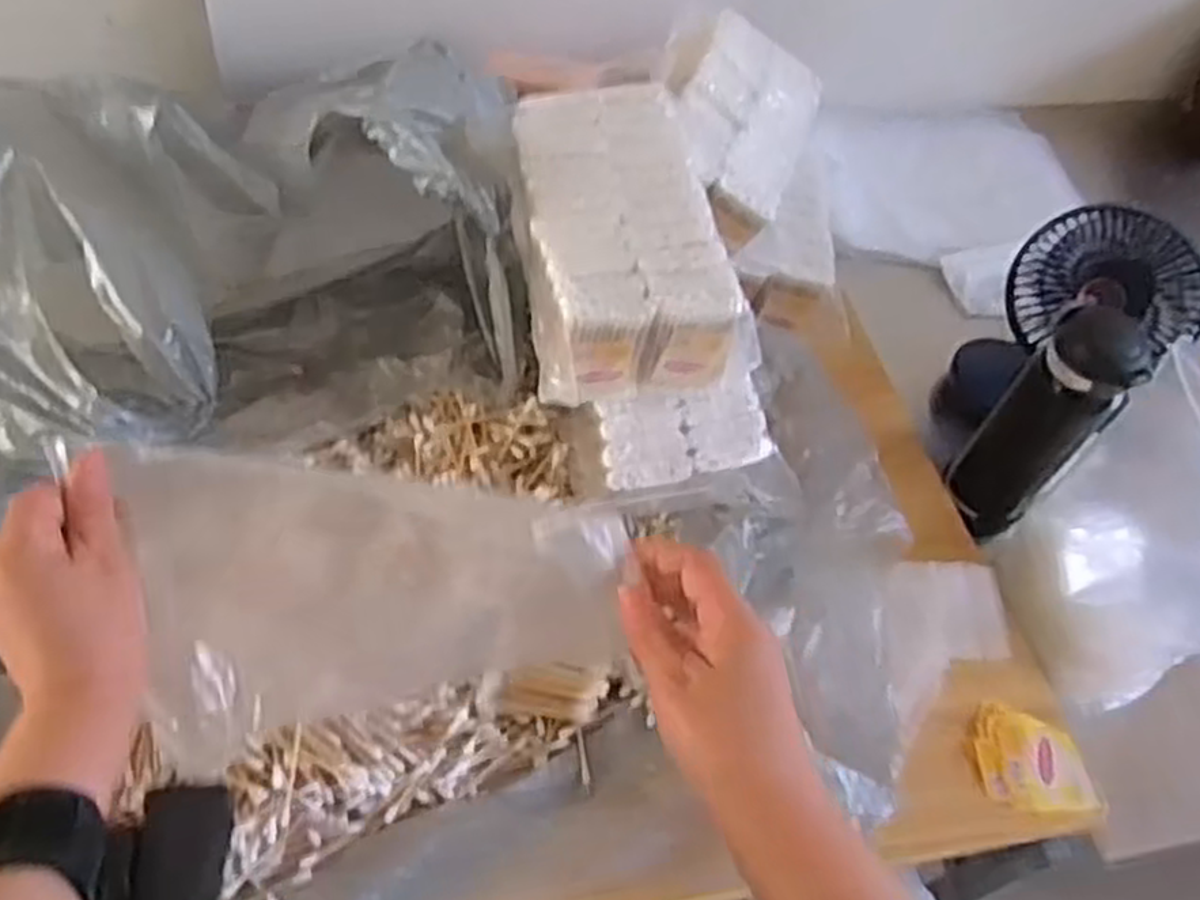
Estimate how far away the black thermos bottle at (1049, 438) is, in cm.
75.6
